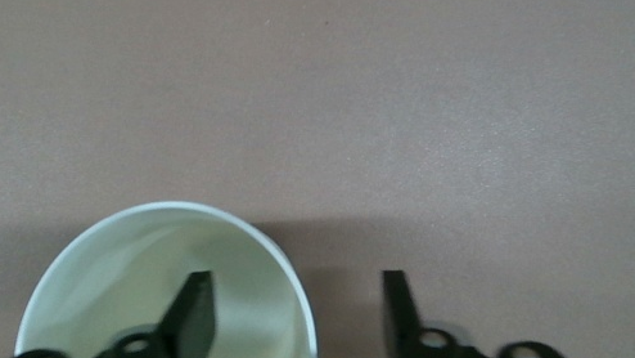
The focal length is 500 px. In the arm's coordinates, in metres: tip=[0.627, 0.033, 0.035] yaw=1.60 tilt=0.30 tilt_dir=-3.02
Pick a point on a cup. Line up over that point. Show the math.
Cup: at (121, 290)
Where the gripper would land: (296, 292)
Offset right in the picture ≈ -0.059 m
Offset up in the picture ≈ 0.001 m
Picture right, in the arm's axes = (cos(yaw), sin(yaw)) = (cos(1.60), sin(1.60)) = (-0.029, 1.000)
Picture up, in the arm's axes = (-sin(yaw), cos(yaw)) = (-1.000, -0.029)
Move = offset right × picture right + offset up × picture up = -0.059 × (-0.029, 1.000) + 0.001 × (-1.000, -0.029) = (0.001, -0.059) m
Target = tip + move = (0.627, 0.033) + (0.001, -0.059) = (0.628, -0.026) m
Distance to move = √(0.001² + (-0.059)²) = 0.059 m
Lined up already (within 0.02 m)? 0.059 ≥ 0.02, so no
